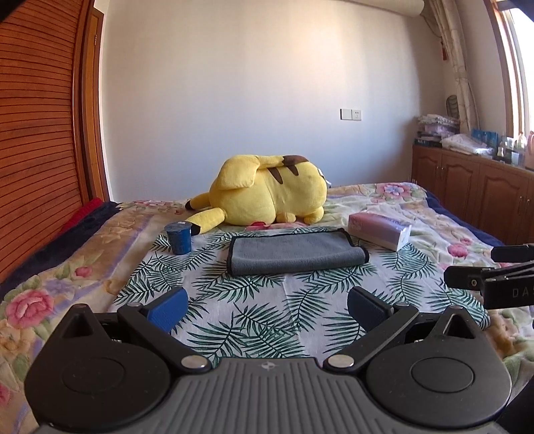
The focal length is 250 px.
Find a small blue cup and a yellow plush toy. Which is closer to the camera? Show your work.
Small blue cup: at (179, 238), depth ≈ 53.4 cm
Yellow plush toy: at (267, 194), depth ≈ 74.6 cm
Compare the depths: 53.4 < 74.6
Closer: small blue cup
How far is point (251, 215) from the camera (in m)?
0.730
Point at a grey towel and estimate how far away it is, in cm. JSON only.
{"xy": [295, 253], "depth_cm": 52.8}
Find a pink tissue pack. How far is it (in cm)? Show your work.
Position in the image: (379, 230)
Opposite edges: (373, 244), (383, 215)
Span in the image = √((383 − 373)² + (244 − 215)²) = 31 px
Physical span ≈ 7.3 cm
Distance = focal length × physical span ÷ span in the image = 250 × 7.3 ÷ 31 = 58.9 cm
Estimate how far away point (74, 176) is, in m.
0.672
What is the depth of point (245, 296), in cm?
40.6
